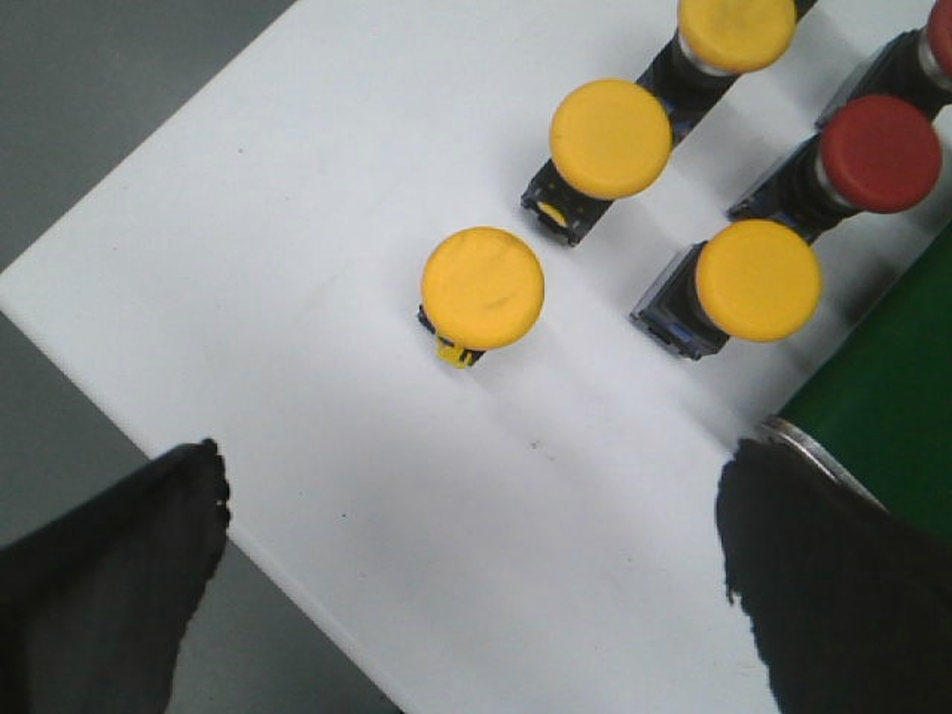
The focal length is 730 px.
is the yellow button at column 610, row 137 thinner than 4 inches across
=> yes
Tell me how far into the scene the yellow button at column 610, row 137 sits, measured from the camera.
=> 8.9 inches
